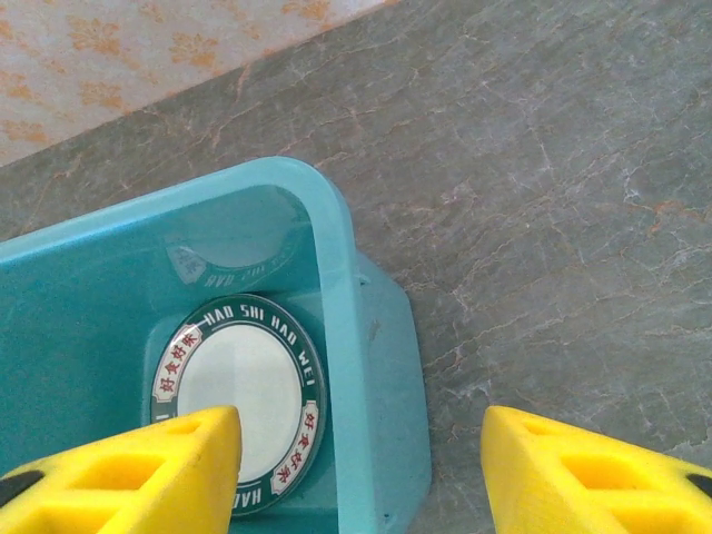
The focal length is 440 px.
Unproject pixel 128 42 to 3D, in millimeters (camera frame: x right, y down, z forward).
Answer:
(-243, -231, 451)

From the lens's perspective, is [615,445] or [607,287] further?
[607,287]

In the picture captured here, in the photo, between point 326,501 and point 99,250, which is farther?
point 326,501

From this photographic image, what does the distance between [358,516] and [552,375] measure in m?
0.201

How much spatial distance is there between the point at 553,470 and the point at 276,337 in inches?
12.87

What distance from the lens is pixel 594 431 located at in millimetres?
286

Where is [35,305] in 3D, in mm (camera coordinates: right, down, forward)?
(-257, 33, 339)

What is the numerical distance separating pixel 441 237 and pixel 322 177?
18.5cm

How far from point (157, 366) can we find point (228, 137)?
0.812 ft

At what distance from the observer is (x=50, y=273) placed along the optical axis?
11.58 inches

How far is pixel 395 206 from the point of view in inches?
14.86

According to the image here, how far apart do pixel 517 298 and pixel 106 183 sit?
1.638 ft

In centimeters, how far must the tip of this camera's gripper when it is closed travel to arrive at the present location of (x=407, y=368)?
20.8

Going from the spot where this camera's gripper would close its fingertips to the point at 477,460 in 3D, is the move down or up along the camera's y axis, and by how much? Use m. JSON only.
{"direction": "down", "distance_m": 0.106}

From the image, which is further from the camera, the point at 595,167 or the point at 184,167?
the point at 184,167

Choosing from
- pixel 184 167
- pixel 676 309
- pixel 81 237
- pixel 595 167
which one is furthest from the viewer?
pixel 184 167

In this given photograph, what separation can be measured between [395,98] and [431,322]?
208 millimetres

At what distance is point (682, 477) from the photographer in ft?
0.205

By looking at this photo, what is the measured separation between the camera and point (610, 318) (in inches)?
11.69

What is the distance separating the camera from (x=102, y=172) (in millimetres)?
544

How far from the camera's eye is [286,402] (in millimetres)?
361

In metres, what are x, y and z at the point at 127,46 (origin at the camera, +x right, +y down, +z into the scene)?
(-0.247, -0.230, 0.456)

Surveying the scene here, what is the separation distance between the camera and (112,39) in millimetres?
445

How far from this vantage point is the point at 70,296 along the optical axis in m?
0.344

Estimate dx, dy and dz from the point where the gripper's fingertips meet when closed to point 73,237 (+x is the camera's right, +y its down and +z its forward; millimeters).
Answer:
(-166, -50, 156)

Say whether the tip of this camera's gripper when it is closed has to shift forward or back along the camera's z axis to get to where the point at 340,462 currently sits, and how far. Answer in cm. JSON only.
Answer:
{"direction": "forward", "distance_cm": 6.8}

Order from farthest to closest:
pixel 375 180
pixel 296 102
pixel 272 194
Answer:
pixel 296 102
pixel 375 180
pixel 272 194
